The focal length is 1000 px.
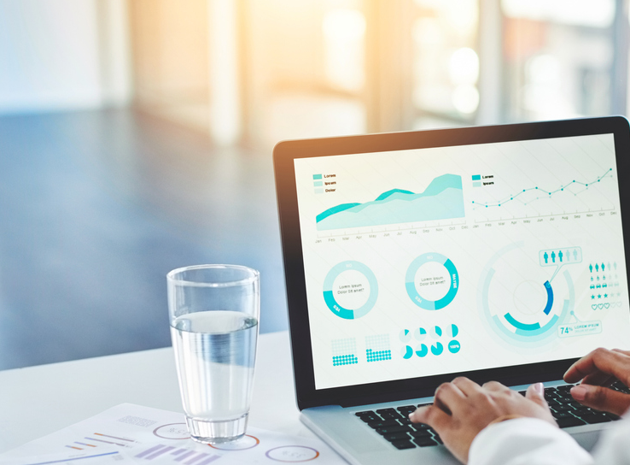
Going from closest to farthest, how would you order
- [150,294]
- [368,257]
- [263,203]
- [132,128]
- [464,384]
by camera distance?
[464,384]
[368,257]
[150,294]
[263,203]
[132,128]

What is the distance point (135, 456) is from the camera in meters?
0.92

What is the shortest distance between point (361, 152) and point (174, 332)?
0.90 ft

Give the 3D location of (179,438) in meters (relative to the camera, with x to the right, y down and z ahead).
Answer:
(-0.13, 0.20, 0.97)

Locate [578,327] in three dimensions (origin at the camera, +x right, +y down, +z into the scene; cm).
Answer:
(29, 10, 108)

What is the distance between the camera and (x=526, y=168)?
1.08 meters

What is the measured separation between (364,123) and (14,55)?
3.94 metres

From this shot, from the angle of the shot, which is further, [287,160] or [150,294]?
[150,294]

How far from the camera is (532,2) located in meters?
5.98

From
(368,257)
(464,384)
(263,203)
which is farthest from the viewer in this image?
(263,203)

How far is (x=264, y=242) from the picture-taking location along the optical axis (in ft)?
15.9

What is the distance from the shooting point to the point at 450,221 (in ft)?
3.44

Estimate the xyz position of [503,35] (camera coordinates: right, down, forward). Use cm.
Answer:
(114, -119, 611)

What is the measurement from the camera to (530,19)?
237 inches

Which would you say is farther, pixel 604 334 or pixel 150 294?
pixel 150 294

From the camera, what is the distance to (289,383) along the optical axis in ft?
3.78

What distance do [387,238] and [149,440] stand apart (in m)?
0.31

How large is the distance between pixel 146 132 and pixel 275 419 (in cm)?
733

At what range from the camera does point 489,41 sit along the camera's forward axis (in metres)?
6.13

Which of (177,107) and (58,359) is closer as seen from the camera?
(58,359)

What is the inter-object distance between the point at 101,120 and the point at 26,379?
26.0ft

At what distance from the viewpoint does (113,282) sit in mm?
4389

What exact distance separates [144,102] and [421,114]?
146 inches
